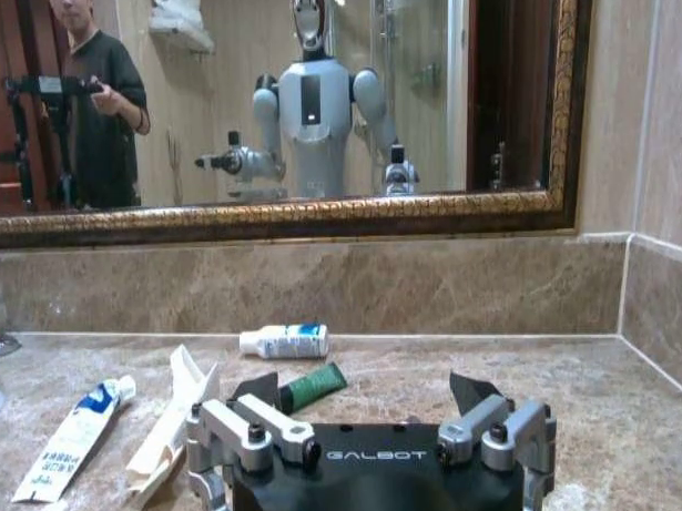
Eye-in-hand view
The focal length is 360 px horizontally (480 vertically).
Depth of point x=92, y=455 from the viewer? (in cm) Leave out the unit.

40.5

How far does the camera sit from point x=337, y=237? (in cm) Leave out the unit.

60.8

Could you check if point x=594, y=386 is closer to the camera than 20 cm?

no

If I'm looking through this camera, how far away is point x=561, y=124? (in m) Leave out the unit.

0.524

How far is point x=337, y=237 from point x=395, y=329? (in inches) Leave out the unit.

6.0

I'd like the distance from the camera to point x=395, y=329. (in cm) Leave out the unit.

61.3

